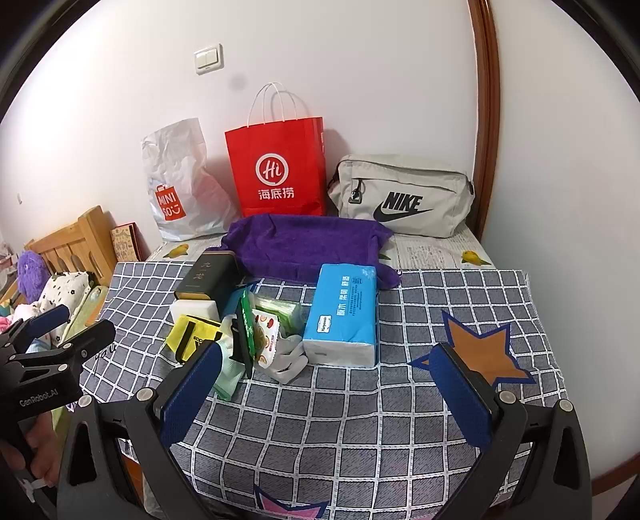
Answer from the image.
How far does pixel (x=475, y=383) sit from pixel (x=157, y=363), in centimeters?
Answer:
40.2 cm
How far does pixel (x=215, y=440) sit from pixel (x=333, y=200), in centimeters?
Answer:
57.7 cm
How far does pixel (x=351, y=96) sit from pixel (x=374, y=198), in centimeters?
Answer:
30.8 cm
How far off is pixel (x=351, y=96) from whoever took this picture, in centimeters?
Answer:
54.3 cm
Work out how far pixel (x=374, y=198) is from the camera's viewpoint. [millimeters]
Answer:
552 mm
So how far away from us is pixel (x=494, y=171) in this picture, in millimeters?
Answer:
574 mm
